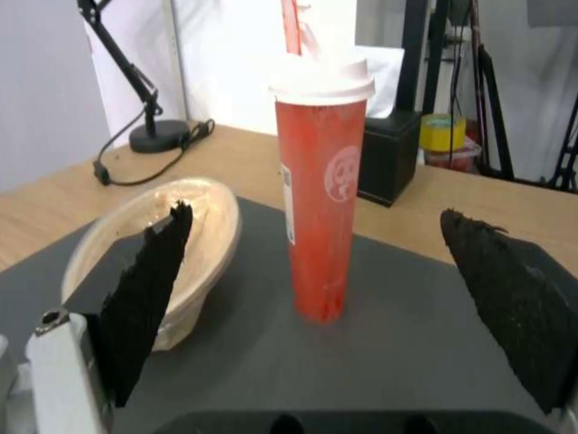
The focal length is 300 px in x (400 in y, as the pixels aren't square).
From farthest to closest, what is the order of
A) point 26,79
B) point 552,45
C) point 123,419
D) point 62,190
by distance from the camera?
point 552,45
point 26,79
point 62,190
point 123,419

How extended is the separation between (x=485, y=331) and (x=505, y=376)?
0.041m

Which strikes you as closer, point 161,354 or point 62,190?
point 161,354

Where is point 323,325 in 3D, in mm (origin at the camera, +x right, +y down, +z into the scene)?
(35, 84, 304)

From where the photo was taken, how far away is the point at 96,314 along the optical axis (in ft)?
0.225

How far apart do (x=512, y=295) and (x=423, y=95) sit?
1.235 metres

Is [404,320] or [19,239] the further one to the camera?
[19,239]

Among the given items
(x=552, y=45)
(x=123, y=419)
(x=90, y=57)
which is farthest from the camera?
(x=552, y=45)

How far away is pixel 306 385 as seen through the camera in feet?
0.841

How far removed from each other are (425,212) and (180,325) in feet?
1.251

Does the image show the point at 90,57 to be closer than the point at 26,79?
No

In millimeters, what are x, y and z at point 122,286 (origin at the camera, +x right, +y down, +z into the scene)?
(-43, 13, 76)

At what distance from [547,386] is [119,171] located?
708 mm

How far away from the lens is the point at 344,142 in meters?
0.231

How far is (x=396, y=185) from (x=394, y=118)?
8.8 cm

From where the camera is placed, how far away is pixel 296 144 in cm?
23.0

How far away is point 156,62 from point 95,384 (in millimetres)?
957

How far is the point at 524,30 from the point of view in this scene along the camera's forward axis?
2142 mm

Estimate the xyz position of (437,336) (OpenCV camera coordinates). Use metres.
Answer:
(0.146, 0.088, 0.289)

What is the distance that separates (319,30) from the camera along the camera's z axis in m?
0.640

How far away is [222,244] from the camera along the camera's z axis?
0.943ft

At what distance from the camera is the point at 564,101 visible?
2144 mm

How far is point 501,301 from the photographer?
0.297 feet
